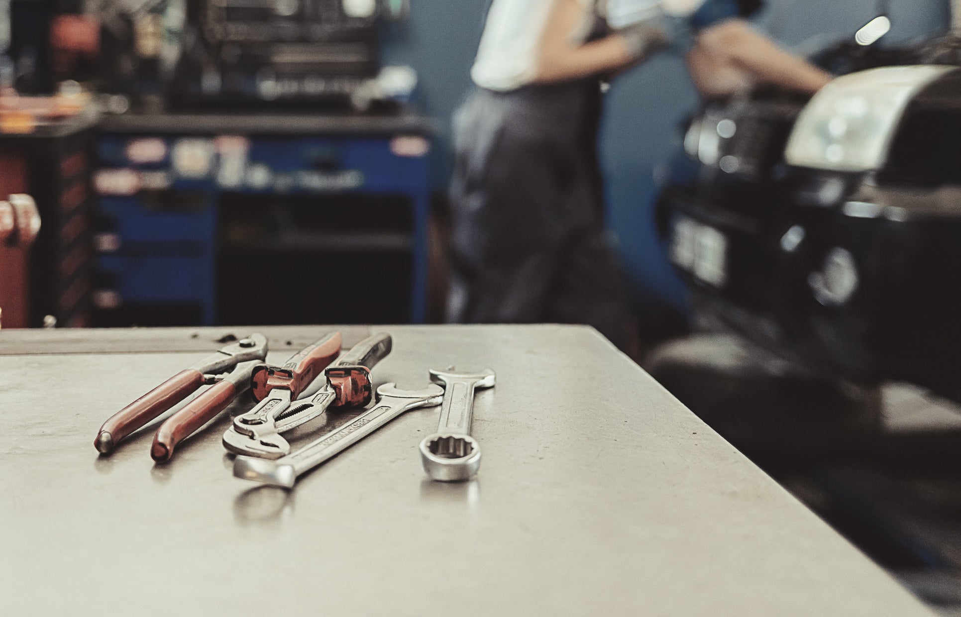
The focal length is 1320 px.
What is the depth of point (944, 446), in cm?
343.0
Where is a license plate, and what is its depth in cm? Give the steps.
Position in the image: (699, 251)
Endpoints: (675, 219), (724, 282)
Size in the image = √((724 − 675)² + (282 − 219)²) = 80 px
True size ≈ 21.8 cm
Depth = focal length × true size / size in the image = 1320 × 21.8 / 80 = 359.7 cm
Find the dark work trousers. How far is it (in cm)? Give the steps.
Position in the image: (531, 212)
Endpoints: (520, 89), (543, 320)
Size in the image = √((543 − 520)² + (320 − 89)²) = 232 px
True size ≈ 64.0 cm
Depth = focal length × true size / size in the image = 1320 × 64.0 / 232 = 364.1 cm
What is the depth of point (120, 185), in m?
4.237
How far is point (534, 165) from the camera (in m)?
3.602
